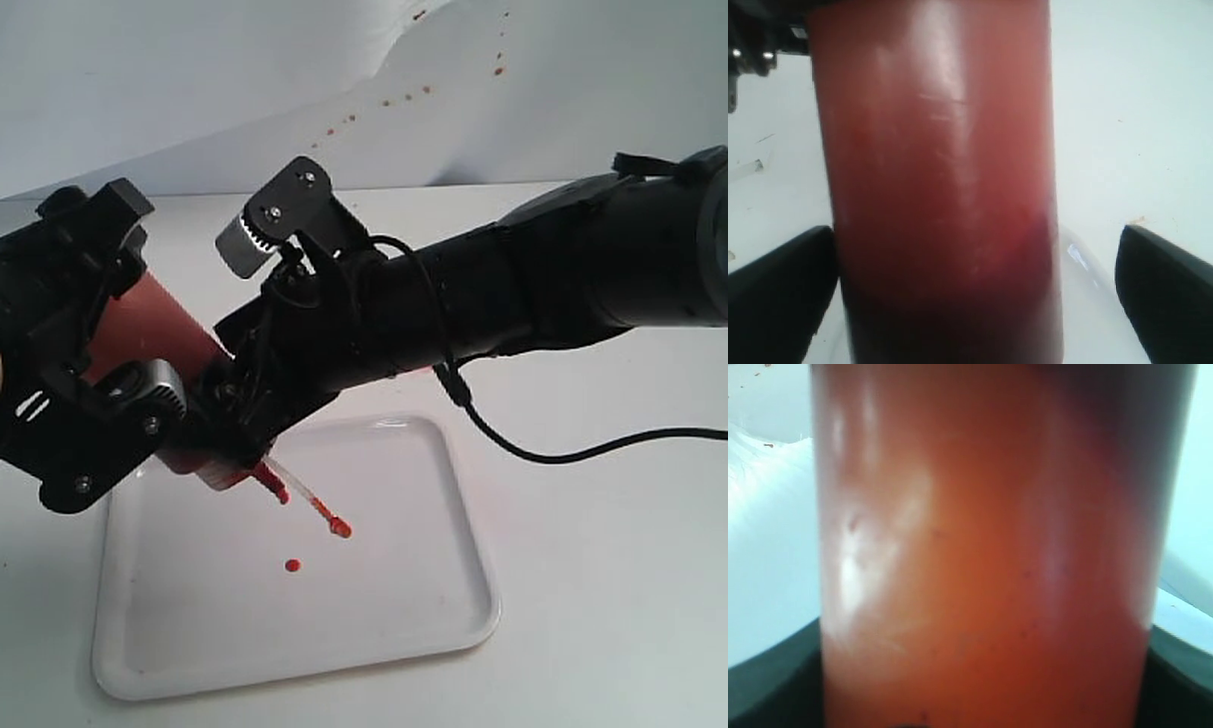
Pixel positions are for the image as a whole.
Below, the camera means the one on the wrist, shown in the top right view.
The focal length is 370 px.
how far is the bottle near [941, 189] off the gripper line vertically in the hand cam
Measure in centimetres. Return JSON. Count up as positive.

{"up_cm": 3.8}

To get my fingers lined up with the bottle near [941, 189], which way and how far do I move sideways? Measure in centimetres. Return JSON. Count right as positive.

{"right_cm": -0.8}

